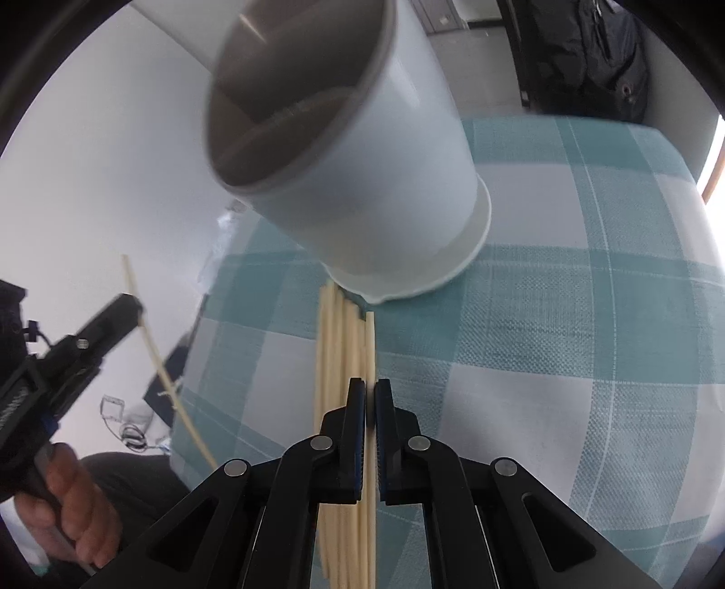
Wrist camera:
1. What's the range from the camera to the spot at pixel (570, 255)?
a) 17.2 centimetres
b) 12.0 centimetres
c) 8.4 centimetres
b) 12.0 centimetres
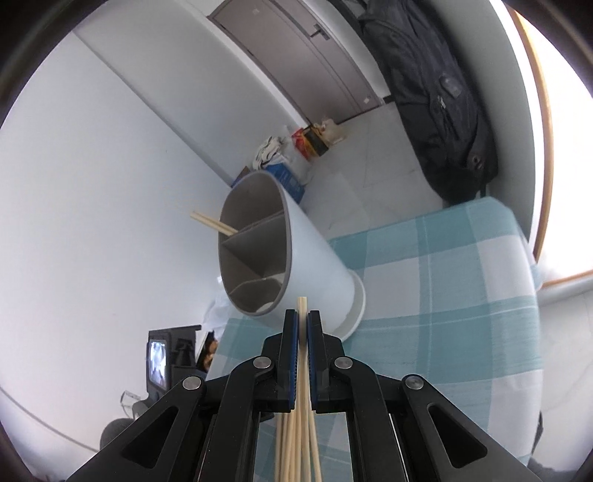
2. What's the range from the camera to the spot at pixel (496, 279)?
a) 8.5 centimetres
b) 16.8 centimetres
b) 16.8 centimetres
